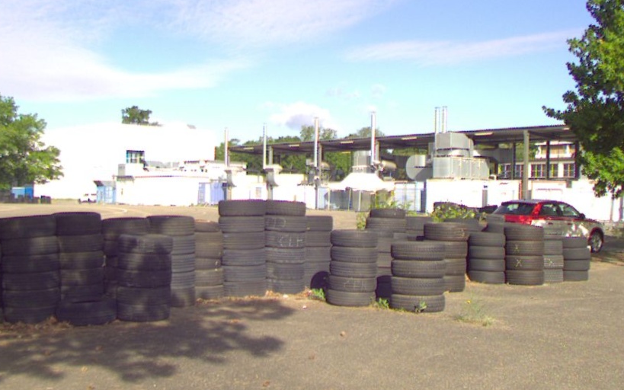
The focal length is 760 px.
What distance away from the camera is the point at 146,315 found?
27.0ft

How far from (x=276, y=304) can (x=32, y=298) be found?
3.00 metres

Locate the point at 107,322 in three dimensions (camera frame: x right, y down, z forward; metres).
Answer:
(-2.21, 1.32, 7.94)

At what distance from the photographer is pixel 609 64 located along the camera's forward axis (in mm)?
15828

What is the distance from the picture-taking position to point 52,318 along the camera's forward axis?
803 cm

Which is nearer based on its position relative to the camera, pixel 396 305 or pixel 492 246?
pixel 396 305

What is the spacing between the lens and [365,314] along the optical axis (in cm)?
883

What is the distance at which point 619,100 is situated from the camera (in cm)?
1931

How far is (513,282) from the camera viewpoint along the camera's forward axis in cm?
1325

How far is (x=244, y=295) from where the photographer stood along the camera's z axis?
403 inches

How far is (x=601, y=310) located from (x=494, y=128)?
181 feet

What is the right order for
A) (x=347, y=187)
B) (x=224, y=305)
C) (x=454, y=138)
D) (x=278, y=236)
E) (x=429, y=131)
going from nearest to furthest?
(x=224, y=305) → (x=278, y=236) → (x=454, y=138) → (x=429, y=131) → (x=347, y=187)

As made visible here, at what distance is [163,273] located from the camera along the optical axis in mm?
8380

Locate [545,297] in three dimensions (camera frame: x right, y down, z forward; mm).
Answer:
(3283, 1405, 11119)

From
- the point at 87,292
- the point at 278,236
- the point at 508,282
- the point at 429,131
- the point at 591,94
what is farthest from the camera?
the point at 429,131

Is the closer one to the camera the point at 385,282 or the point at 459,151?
the point at 385,282

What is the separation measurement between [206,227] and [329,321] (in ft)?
8.07

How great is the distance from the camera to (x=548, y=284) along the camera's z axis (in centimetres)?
1318

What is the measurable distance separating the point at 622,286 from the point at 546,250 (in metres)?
1.40

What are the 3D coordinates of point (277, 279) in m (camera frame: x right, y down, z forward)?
(-0.50, 1.16, 10.68)

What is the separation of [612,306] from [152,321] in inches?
237

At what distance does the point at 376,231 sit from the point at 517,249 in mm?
3892
